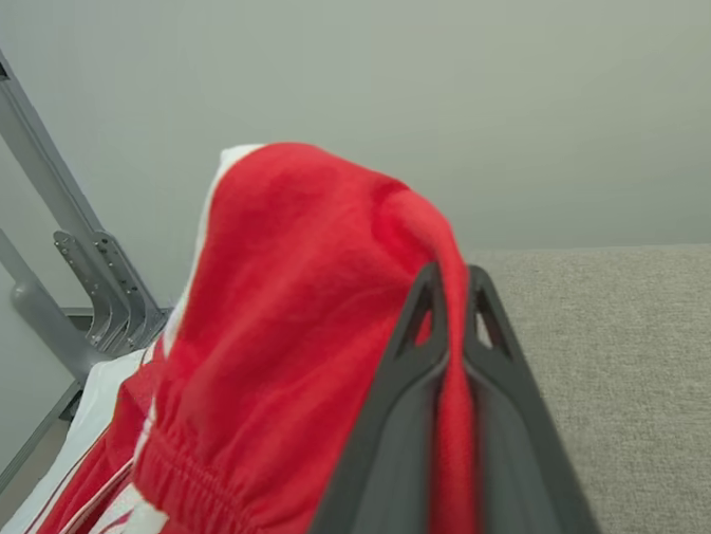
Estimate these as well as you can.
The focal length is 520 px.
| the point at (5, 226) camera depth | 26 in. |
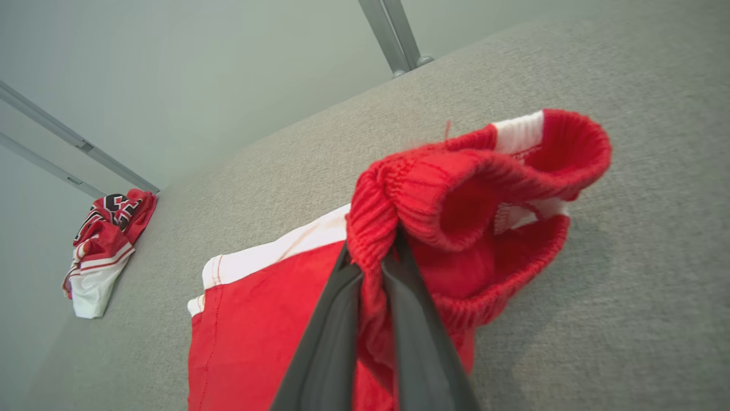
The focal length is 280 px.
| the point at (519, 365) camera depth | 5 in. |
